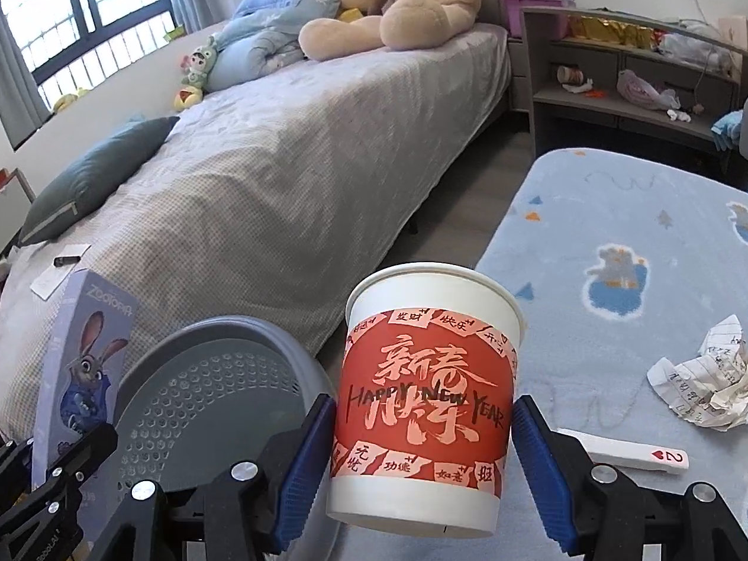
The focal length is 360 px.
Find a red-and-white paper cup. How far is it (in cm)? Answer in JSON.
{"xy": [435, 334], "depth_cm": 10.7}
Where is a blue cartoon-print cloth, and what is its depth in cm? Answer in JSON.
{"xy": [623, 259], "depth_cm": 28.4}
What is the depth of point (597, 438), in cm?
18.2
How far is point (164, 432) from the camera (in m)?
0.29
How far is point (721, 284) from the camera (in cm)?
24.6
